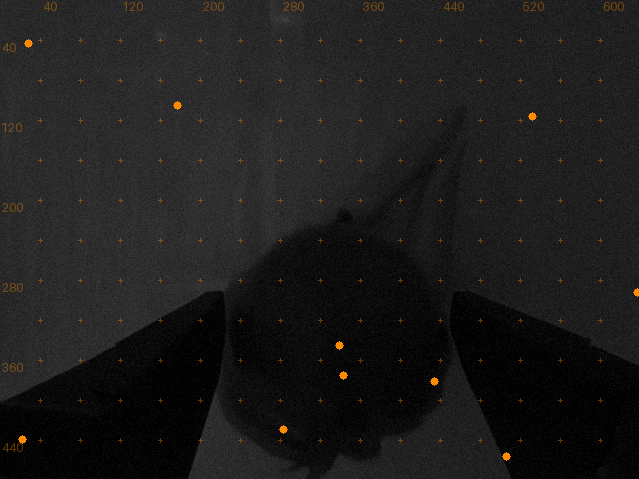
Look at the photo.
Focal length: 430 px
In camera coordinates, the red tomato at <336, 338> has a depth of 3.8 inches.
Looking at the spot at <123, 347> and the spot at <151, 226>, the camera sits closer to the spot at <123, 347>.
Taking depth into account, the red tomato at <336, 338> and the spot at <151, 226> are 4.0 inches apart.
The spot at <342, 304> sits 3.9 inches from the camera.
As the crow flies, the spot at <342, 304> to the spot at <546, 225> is 3.8 inches.
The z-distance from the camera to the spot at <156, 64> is 6.5 inches.
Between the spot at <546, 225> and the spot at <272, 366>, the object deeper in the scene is the spot at <546, 225>.
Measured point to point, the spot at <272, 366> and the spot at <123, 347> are 1.4 inches apart.
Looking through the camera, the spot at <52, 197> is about 6.6 inches away.
